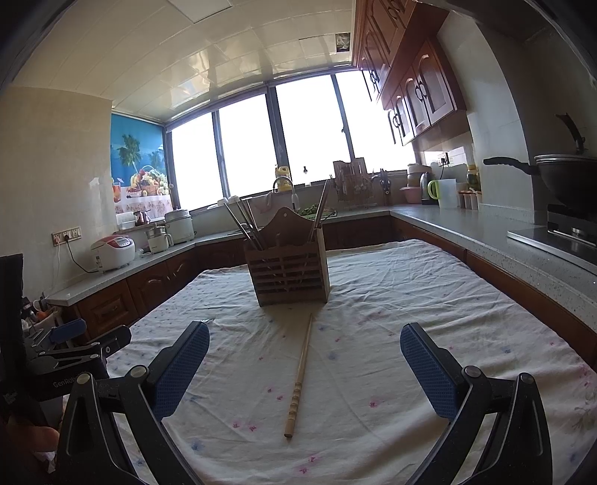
distance between the surface at x=247, y=95 and the surface at x=152, y=87 = 102 centimetres
which nearer the surface at x=266, y=232 or the surface at x=235, y=141 = The surface at x=266, y=232
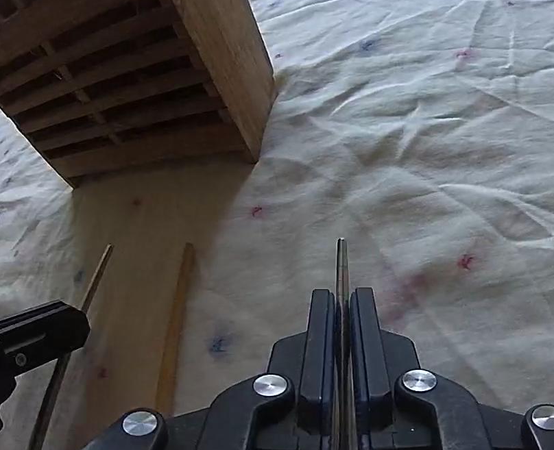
distance between the surface at x=107, y=178 and the surface at x=451, y=405 = 23 centimetres
which nearer the surface at x=295, y=379 or the surface at x=107, y=178 = The surface at x=295, y=379
